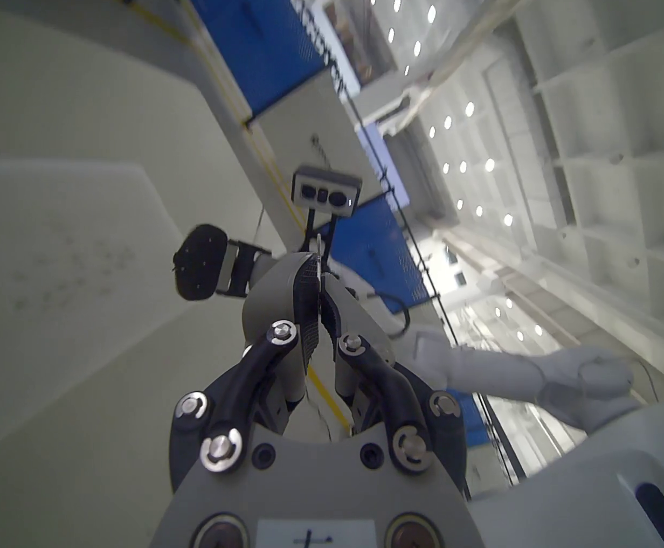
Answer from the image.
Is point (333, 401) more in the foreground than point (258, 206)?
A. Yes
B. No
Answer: B
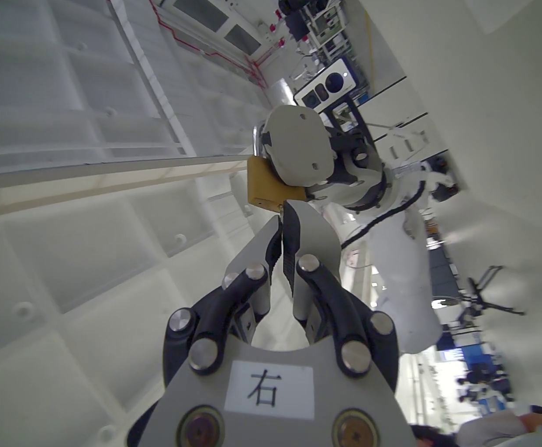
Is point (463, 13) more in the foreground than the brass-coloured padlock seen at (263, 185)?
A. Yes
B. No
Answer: B
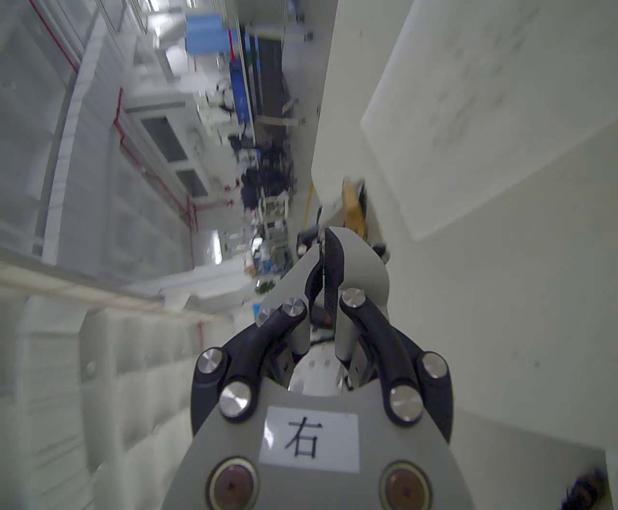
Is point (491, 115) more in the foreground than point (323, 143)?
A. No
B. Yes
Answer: B
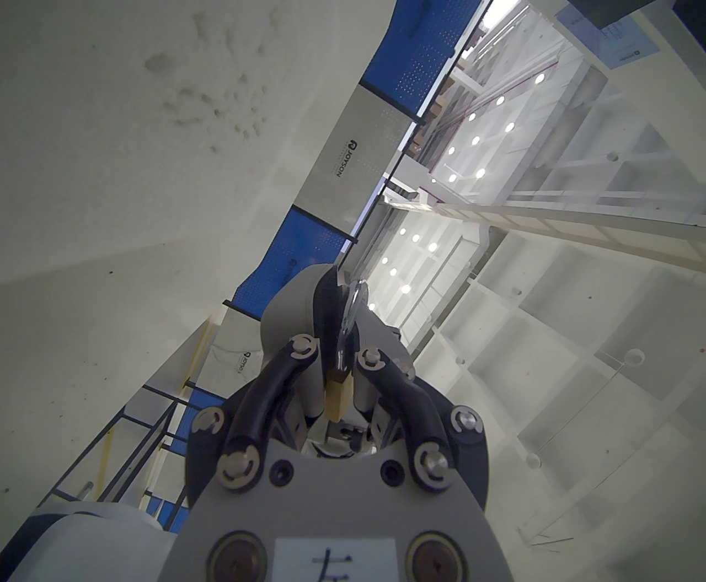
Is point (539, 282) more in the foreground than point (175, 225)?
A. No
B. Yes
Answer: A
